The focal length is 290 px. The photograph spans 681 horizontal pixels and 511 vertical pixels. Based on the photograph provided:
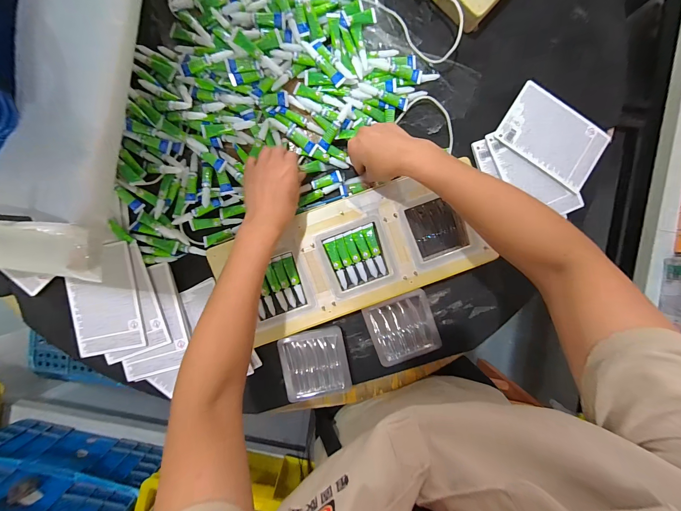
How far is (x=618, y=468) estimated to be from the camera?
169 millimetres

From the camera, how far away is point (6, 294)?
0.471 m

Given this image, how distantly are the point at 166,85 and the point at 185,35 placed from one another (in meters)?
0.080

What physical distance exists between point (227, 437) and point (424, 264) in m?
0.340

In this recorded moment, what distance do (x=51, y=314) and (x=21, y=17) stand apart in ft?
1.378

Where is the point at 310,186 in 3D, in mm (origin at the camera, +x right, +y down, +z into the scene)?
(-48, -111, 469)

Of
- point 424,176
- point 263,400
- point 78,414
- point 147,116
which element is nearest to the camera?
point 424,176

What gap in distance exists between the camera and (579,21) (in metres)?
0.481

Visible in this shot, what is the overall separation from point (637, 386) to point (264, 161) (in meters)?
0.414

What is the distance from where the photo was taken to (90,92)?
0.306 metres

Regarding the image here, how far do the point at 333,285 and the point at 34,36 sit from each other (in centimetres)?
42.1

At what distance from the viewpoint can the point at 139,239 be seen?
0.461 metres

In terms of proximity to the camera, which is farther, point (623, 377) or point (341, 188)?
point (341, 188)

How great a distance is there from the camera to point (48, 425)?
658mm

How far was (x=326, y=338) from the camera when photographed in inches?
18.44

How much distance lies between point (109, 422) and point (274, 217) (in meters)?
0.763

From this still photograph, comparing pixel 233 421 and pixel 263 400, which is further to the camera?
pixel 263 400

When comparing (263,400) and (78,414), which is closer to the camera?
(263,400)

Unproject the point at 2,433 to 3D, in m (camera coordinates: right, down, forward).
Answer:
(-0.700, 0.370, 0.605)

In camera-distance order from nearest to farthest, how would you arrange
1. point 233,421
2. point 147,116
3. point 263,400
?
point 233,421 → point 147,116 → point 263,400

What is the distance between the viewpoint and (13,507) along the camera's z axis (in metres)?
0.495

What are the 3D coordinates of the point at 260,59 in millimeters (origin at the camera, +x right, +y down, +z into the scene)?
(-116, -285, 426)

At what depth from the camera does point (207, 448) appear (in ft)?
0.852
